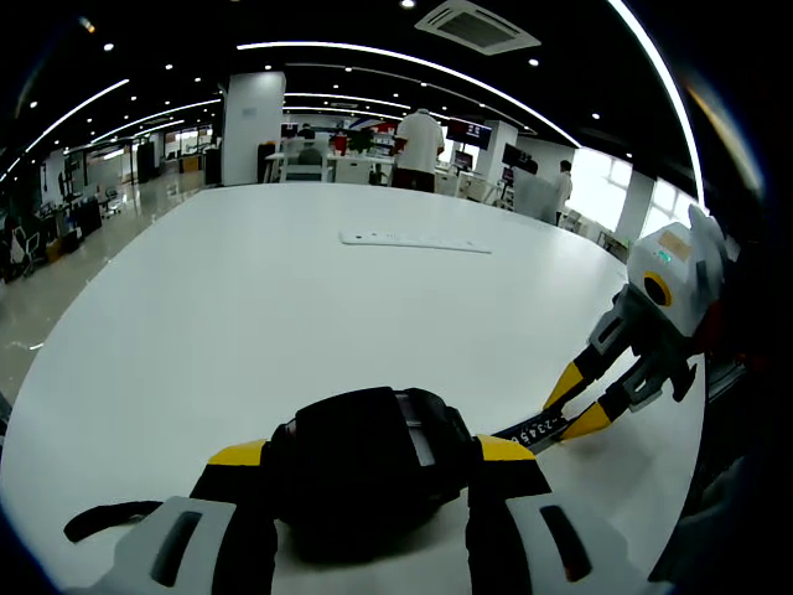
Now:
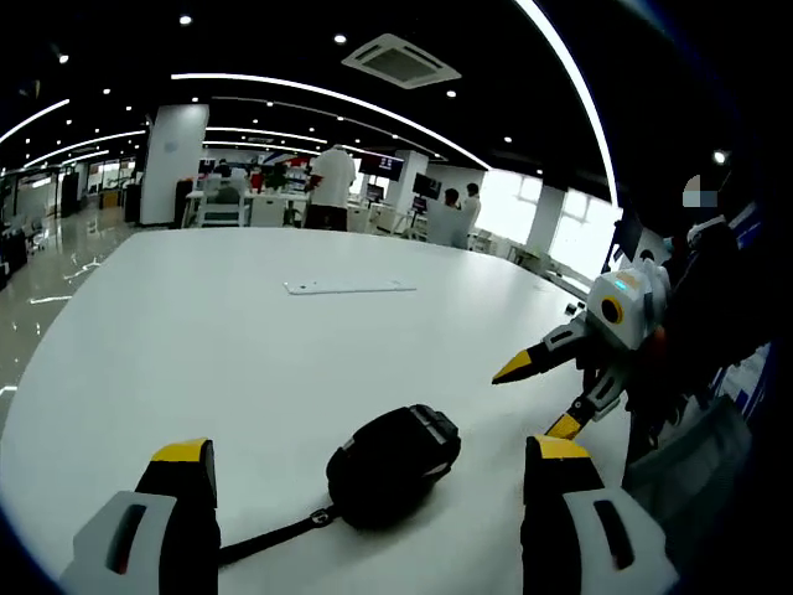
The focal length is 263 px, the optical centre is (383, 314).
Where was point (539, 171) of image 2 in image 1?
[629, 155]
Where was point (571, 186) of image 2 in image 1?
[660, 175]
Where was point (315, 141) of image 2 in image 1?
[400, 107]
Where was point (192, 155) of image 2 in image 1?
[273, 120]
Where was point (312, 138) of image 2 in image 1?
[397, 104]
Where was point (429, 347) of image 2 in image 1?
[491, 317]
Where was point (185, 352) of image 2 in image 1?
[210, 293]
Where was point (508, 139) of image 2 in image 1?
[596, 116]
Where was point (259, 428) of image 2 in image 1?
[252, 379]
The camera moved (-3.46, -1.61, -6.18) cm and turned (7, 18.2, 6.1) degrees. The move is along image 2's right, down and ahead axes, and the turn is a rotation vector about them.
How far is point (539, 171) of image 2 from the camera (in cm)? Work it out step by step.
Match in image 1: (629, 155)
Lens distortion: too large to triangulate
Estimated depth: about 443.7 cm
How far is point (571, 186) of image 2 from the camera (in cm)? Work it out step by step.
Match in image 1: (660, 175)
Lens distortion: too large to triangulate
Estimated depth: about 390.8 cm
